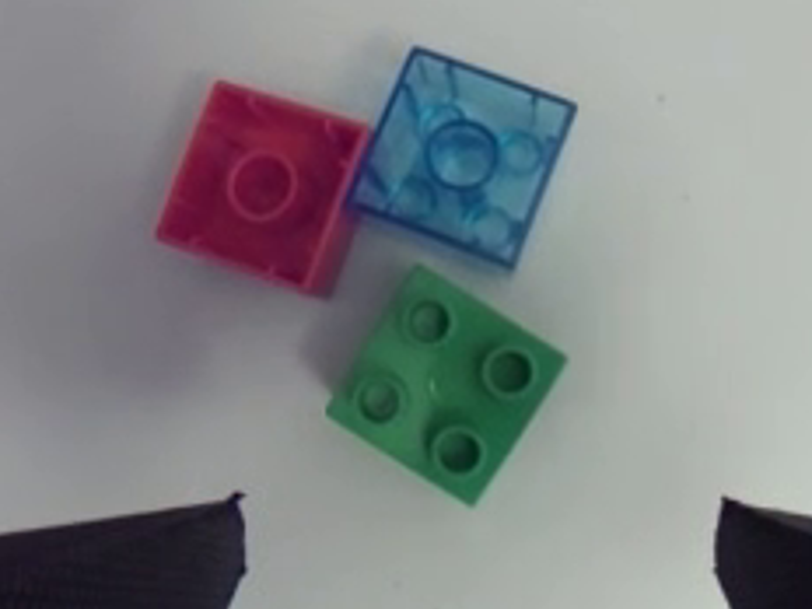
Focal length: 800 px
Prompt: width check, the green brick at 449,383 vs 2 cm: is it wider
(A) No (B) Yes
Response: B

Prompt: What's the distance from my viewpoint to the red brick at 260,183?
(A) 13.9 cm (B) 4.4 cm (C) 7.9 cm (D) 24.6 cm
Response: A

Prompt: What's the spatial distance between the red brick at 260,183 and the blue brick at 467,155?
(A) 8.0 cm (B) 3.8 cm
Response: B

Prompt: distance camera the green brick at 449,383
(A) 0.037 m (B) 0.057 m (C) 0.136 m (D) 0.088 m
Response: C

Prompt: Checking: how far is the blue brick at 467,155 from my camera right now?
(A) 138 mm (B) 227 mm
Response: A

